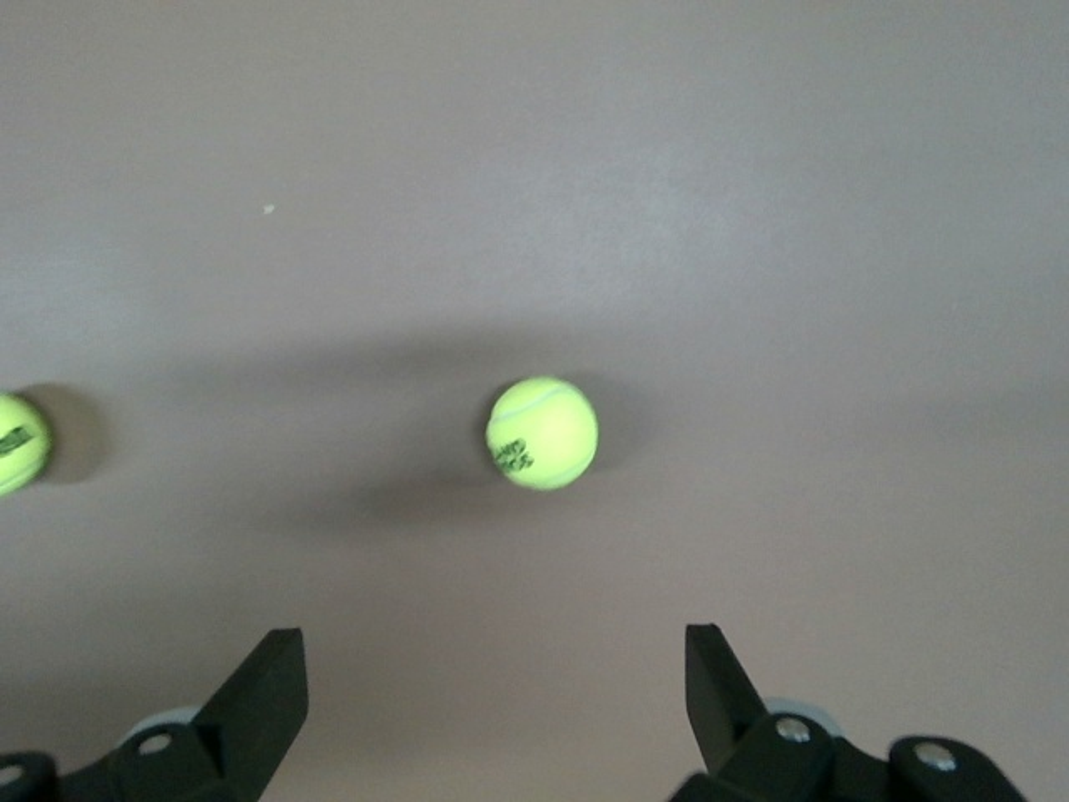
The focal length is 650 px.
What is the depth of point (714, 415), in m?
0.438
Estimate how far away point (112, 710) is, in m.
0.461
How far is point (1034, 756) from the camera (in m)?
0.486
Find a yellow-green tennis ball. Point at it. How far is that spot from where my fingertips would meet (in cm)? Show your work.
Where the fingertips would meet: at (495, 639), depth: about 16.4 cm
Yellow-green tennis ball: at (24, 430), depth: about 39.6 cm
Forward = object depth - fingertip depth = 39.6 - 16.4 = 23.2 cm
Right of the fingertips: about -30.7 cm
Down from the fingertips: about -4.3 cm
Distance = sqrt(forward^2 + right^2 + down^2) = sqrt(23.2^2 + (-30.7)^2 + (-4.3)^2) = 38.7 cm
